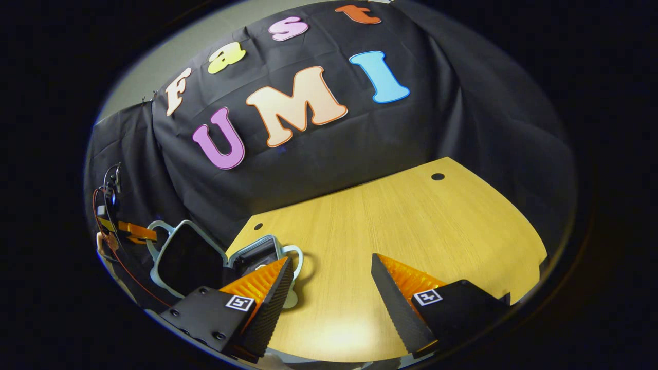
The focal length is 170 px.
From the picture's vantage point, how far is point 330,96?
0.534 meters

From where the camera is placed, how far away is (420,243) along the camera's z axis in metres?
0.355

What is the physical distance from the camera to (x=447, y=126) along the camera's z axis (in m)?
0.553

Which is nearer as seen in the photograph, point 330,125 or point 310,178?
point 330,125

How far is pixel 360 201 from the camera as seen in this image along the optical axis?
0.625m

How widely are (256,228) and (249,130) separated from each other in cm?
51.1

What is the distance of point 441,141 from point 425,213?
1.427ft

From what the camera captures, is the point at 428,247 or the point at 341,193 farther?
the point at 341,193

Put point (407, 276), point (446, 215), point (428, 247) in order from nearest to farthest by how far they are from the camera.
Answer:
point (407, 276)
point (428, 247)
point (446, 215)

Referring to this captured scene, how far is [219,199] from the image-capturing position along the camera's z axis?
75.6 centimetres

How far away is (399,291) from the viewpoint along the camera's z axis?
8.0cm

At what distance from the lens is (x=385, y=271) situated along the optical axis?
11.1cm

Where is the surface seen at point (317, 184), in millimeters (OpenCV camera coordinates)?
(-50, -32, 726)

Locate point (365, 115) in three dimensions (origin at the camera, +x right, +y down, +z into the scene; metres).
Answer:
(0.140, -0.332, 0.567)

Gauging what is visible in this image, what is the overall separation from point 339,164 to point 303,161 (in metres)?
0.149

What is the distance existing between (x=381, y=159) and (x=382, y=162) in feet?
0.062

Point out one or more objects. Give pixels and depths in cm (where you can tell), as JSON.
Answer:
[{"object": "suitcase", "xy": [187, 256]}, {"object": "wooden table", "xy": [411, 221], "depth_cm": 43.4}]

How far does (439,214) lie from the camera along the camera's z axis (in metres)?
0.403
